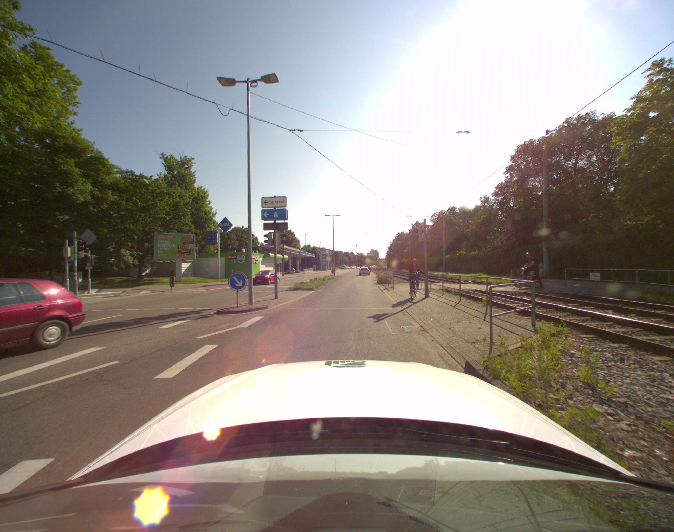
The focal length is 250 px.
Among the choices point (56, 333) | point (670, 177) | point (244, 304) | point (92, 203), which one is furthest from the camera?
point (92, 203)

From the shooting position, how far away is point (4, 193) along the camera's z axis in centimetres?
2141

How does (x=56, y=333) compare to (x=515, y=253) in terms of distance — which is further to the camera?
(x=515, y=253)

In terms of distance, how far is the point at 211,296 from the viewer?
553 inches

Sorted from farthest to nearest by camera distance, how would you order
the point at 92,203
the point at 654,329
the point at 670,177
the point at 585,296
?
1. the point at 92,203
2. the point at 670,177
3. the point at 585,296
4. the point at 654,329

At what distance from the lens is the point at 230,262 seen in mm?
35858

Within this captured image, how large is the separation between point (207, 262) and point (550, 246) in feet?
130

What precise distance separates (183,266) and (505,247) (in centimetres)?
3891

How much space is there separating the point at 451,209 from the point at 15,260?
70.1 meters

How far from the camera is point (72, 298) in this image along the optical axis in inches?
210

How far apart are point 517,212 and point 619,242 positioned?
24.9m

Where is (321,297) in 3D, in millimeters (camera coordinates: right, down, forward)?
(-1025, 1600, 12559)

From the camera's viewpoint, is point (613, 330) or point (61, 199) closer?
point (613, 330)

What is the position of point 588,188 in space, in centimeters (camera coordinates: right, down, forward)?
(2233, -678, 2280)

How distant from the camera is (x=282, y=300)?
11.0 metres

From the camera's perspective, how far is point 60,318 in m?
5.04

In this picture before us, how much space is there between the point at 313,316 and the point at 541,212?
27.4 metres

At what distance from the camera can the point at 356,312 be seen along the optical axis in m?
8.20

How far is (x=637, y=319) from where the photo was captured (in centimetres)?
674

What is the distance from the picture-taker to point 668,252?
12620 mm

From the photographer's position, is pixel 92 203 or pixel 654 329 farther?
pixel 92 203

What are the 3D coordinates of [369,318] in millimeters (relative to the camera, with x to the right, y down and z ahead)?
(823, 1549, 7387)

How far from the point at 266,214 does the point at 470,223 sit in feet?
165
